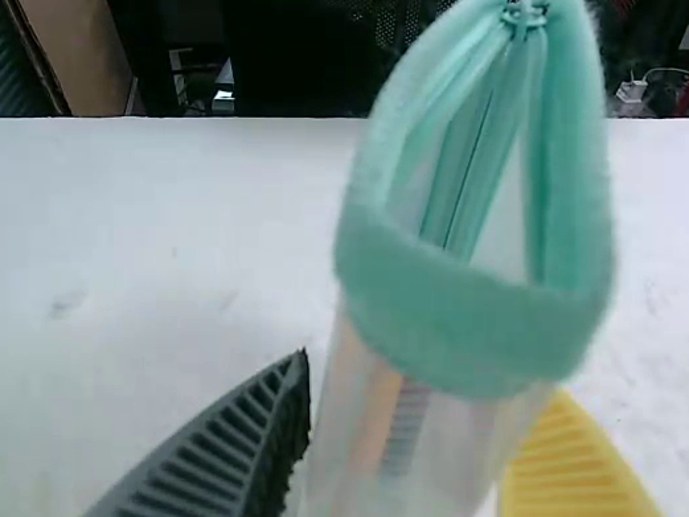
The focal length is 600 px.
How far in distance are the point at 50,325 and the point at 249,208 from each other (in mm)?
141

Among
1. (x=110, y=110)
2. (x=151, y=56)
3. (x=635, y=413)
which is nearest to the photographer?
(x=635, y=413)

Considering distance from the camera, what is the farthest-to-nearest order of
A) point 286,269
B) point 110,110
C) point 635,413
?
point 110,110 → point 286,269 → point 635,413

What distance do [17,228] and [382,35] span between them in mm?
378

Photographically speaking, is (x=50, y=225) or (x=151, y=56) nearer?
(x=50, y=225)

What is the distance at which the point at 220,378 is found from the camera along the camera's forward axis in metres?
0.299

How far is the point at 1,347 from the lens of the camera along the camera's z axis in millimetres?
308

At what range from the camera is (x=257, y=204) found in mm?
406

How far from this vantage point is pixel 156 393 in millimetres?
291

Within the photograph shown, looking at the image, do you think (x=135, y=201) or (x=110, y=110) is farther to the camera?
(x=110, y=110)

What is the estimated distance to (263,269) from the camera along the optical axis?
0.358 meters

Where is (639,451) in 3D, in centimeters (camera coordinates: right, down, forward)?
(13.6, 8.9, 27.7)

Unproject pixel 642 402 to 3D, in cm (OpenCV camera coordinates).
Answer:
(14.7, 7.1, 29.7)

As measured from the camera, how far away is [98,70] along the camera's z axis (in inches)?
43.65

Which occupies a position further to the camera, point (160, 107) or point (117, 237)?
point (160, 107)

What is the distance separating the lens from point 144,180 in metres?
0.419

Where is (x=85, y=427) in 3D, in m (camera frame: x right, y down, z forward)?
(-0.119, 0.077, 0.276)

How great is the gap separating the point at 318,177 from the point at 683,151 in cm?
29.4

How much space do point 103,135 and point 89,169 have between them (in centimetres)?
4.6

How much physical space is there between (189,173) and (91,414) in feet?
0.651

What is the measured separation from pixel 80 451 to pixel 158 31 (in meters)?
1.472

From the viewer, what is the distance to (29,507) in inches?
9.77

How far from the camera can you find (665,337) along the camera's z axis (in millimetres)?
330
